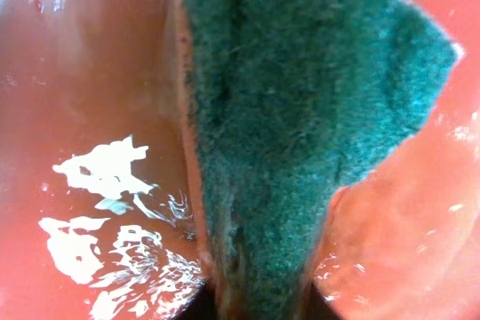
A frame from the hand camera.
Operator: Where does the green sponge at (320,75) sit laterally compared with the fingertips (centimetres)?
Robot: The left-right offset of the green sponge at (320,75) with respect to the end effector is 1.5cm to the right.
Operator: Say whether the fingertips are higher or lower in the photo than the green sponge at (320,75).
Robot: The fingertips are lower in the photo.
